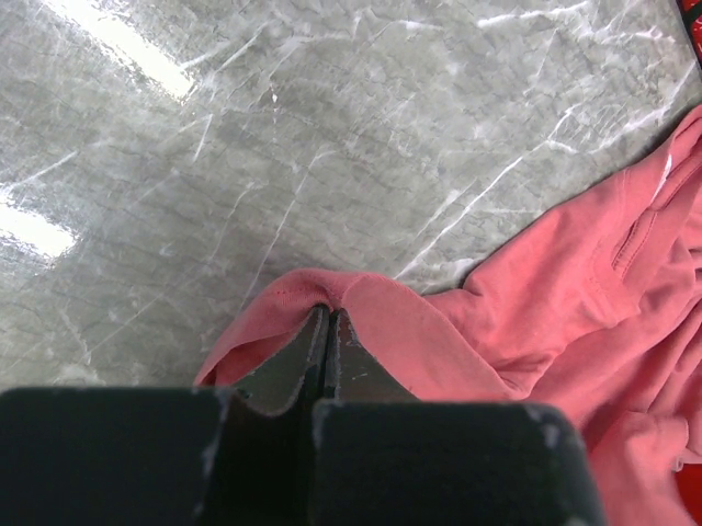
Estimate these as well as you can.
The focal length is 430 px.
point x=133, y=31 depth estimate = 15.5 cm.
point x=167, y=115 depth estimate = 16.7 cm.
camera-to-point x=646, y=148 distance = 30.3 cm.
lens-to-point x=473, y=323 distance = 25.3 cm.
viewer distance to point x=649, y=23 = 27.0 cm.
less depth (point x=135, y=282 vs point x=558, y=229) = Point x=135, y=282.
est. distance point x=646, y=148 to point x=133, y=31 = 32.6 cm.
